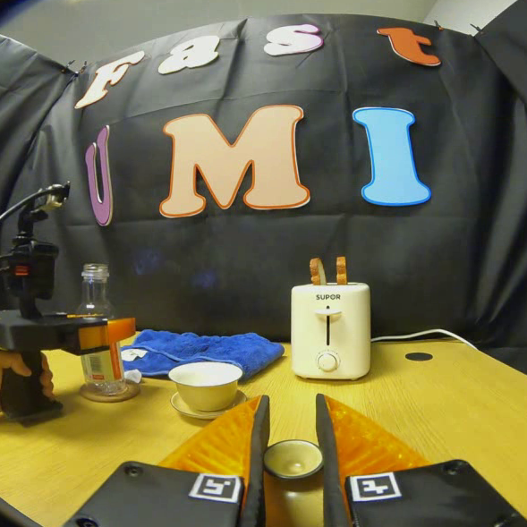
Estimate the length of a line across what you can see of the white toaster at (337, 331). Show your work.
Physical span ≈ 12.5 cm
Edge pixels: (291, 331), (369, 331)
Span in the image = 369 - 291 = 78 px
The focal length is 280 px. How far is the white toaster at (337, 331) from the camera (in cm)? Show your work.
Distance = focal length · physical span / span in the image = 280 · 12.5 / 78 = 44.9 cm
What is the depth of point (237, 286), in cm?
68.3
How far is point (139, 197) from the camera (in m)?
0.680
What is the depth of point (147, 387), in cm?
36.7
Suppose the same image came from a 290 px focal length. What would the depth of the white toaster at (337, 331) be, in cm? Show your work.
Distance = focal length · physical span / span in the image = 290 · 12.5 / 78 = 46.5 cm
